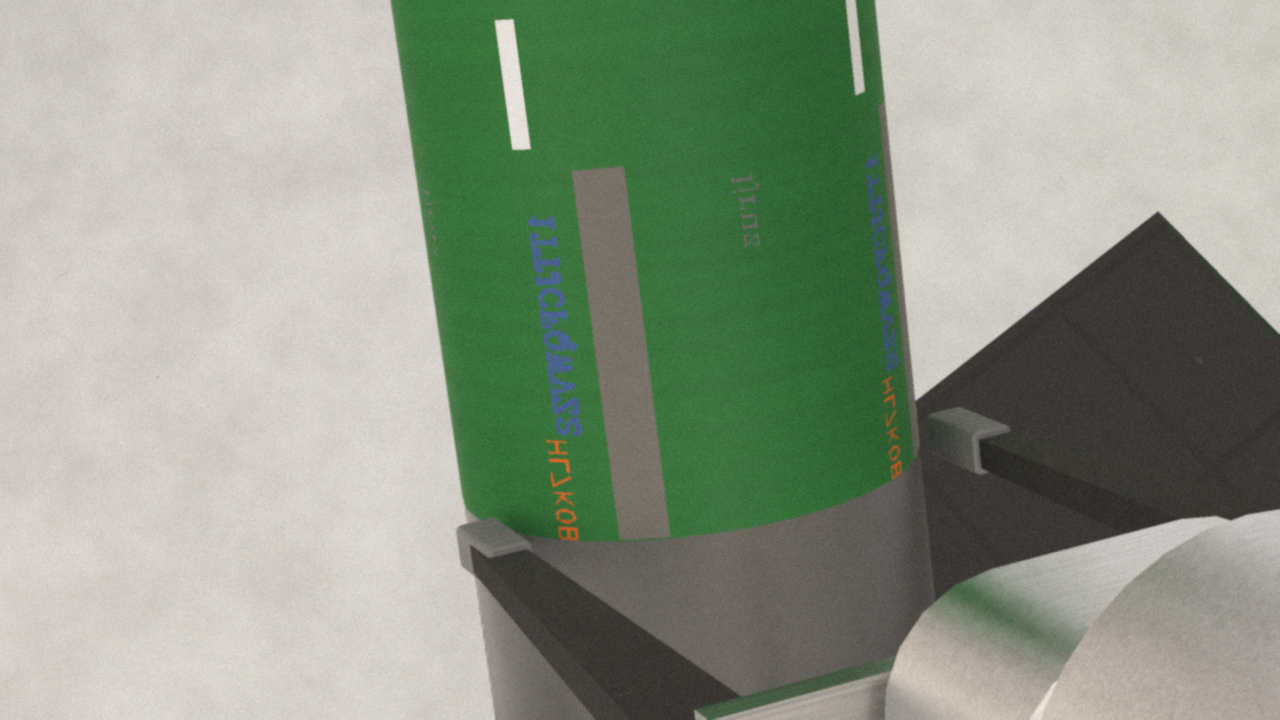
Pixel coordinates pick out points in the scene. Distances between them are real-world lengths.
Question: Next, the distance between the spot at pixel (548, 286) and the spot at pixel (956, 235). Answer in a sentence.
Answer: From the spot at pixel (548, 286) to the spot at pixel (956, 235) it is 1.042 meters.

Question: Next, the distance between the spot at pixel (752, 238) and the spot at pixel (585, 550). Answer in a sentence.
Answer: From the spot at pixel (752, 238) to the spot at pixel (585, 550) it is 0.064 meters.

Question: Next, the distance between the spot at pixel (1213, 306) and the spot at pixel (964, 430). Answer in a sentence.
Answer: From the spot at pixel (1213, 306) to the spot at pixel (964, 430) it is 0.204 meters.

Question: What's the camera's distance to the spot at pixel (548, 286)? Answer in a sentence.
Answer: Looking through the camera, the spot at pixel (548, 286) is about 0.454 meters away.

Question: What distance is the spot at pixel (585, 550) from the camera at? Answer in a sentence.
Answer: The spot at pixel (585, 550) is at a depth of 0.466 meters.

Question: Depth estimate for the spot at pixel (956, 235), please. Answer in a sentence.
Answer: The depth of the spot at pixel (956, 235) is 1.477 meters.

Question: How far off is the spot at pixel (752, 238) from whoever took this picture? Answer in a sentence.
Answer: The distance between the camera and the spot at pixel (752, 238) comes out to 0.451 meters.

Question: depth from camera for the spot at pixel (964, 430)
Answer in a sentence.
Answer: The depth of the spot at pixel (964, 430) is 0.491 meters.

